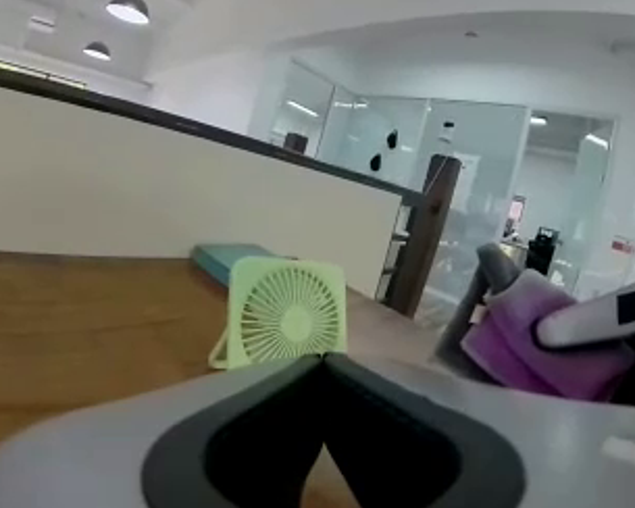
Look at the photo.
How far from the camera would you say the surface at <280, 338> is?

About 30.9 centimetres

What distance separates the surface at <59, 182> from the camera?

About 42.2 centimetres

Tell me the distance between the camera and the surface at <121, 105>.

About 46.0 centimetres

